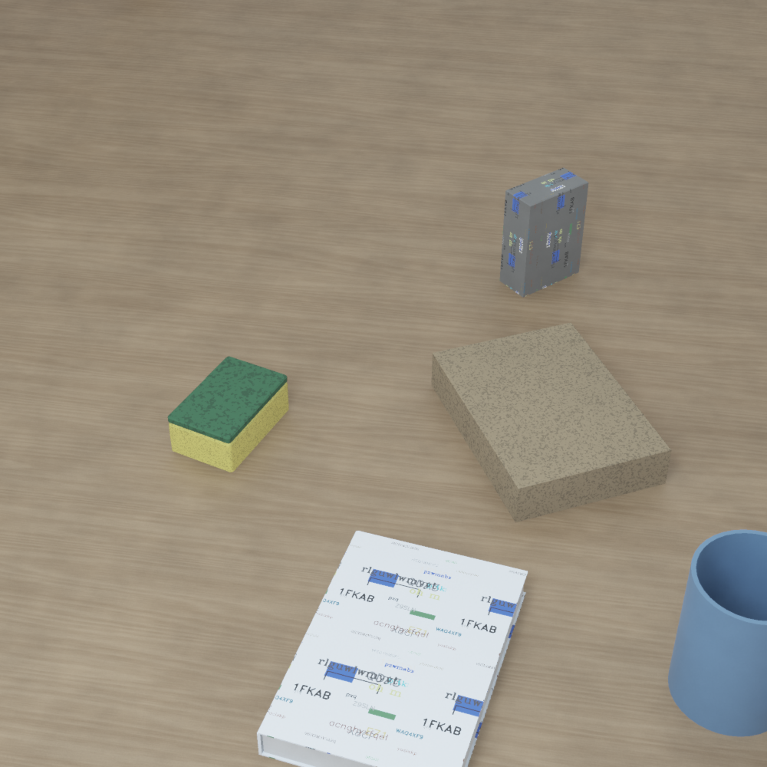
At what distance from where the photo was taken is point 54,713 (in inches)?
33.10

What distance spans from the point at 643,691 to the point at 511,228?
1.500ft

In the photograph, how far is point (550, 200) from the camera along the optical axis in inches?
45.04

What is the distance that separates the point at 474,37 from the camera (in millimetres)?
1614

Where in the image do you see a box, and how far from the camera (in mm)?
(543,231), 1160 mm

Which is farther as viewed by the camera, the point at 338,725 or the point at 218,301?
the point at 218,301

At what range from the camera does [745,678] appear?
79.3 cm

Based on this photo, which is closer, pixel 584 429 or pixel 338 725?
pixel 338 725

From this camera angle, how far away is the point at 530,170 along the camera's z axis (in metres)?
1.366

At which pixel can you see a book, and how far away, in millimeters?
(396, 660), 846 millimeters

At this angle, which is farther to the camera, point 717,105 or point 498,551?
point 717,105

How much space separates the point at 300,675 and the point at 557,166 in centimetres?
70.8

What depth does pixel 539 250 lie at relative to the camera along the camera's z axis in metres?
1.170

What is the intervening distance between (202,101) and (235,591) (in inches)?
28.73

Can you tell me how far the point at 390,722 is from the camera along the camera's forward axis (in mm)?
809

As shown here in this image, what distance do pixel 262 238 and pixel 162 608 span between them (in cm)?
46.2

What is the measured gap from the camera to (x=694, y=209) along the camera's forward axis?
1.309 m

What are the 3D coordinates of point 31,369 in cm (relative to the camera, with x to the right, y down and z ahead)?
(-29.1, -1.2, 111.2)

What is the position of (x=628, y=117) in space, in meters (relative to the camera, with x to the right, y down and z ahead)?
(0.265, -0.287, 1.455)
